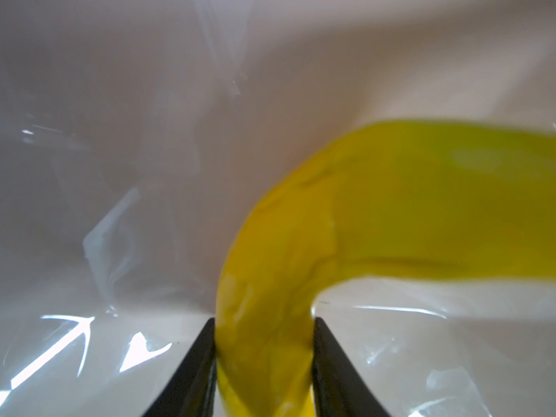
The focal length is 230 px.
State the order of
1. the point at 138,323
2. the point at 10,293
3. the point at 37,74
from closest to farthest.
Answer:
the point at 37,74 → the point at 10,293 → the point at 138,323

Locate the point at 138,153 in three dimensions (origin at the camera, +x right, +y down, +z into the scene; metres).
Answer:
(-0.038, -0.014, 0.061)

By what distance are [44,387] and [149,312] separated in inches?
1.83

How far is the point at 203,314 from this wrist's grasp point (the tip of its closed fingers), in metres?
0.030

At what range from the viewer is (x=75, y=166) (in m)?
0.060

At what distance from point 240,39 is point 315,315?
0.095m

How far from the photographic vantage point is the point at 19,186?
0.059 meters

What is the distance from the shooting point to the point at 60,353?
87 mm

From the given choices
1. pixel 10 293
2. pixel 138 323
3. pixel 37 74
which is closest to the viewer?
pixel 37 74

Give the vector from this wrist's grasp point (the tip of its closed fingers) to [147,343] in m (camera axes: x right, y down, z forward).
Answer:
(-0.053, 0.008, 0.008)

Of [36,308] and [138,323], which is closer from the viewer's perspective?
[36,308]

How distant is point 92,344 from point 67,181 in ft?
0.228

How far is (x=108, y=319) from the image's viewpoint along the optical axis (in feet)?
0.304

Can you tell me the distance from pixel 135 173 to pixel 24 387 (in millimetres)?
95

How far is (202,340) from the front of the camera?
7.9cm

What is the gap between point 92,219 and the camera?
69mm

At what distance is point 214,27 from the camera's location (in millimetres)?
49

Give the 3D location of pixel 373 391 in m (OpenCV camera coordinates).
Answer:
(0.048, 0.086, 0.121)

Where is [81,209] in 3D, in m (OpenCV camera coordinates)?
(-0.059, 0.000, 0.067)

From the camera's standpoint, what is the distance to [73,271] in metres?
0.078

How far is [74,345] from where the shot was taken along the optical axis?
89 mm

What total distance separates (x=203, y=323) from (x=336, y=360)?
62 mm

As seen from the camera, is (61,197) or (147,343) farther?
(147,343)

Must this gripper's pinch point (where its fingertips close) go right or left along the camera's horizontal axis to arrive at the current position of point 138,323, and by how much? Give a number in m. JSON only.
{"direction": "left", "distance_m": 0.054}

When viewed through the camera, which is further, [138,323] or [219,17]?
[138,323]
